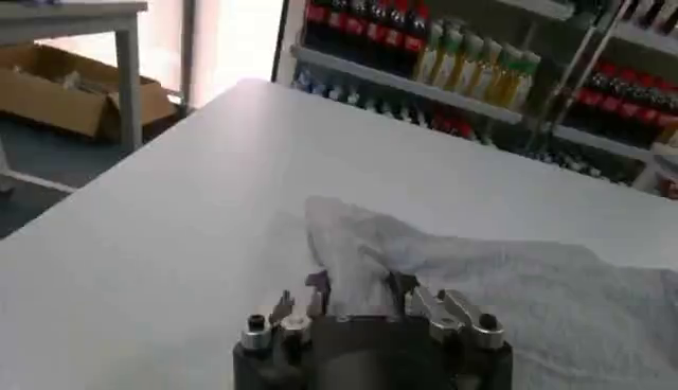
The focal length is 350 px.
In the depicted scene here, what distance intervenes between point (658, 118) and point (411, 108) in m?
0.86

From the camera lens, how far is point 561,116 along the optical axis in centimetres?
120.3

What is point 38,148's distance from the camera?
4.578ft

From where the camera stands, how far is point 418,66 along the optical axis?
1226 millimetres

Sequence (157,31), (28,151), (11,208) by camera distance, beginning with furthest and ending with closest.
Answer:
(157,31)
(28,151)
(11,208)

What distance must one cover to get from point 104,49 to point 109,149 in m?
0.73

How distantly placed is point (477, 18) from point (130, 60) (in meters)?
1.10

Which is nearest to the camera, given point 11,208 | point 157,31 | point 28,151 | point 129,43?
point 129,43

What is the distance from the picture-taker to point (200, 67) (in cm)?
197.1

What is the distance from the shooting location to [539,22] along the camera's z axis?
1194 mm

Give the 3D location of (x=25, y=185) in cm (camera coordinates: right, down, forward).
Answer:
(-107.7, -4.6, 118.9)

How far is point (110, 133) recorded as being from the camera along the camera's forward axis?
153.1 centimetres

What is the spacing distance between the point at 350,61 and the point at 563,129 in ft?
2.58

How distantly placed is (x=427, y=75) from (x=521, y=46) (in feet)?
1.10

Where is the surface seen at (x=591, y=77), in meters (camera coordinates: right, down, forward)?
(0.870, -0.420, 1.197)

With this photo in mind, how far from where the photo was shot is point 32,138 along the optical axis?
144.8 centimetres

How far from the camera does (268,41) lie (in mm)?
1872

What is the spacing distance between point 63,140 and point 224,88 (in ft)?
2.77

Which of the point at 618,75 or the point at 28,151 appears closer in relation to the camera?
the point at 618,75

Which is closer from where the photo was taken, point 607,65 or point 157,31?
point 607,65

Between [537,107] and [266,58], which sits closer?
[537,107]

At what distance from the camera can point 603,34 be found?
3.426 feet

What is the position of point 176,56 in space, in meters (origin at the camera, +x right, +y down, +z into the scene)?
(-0.912, -0.795, 1.935)
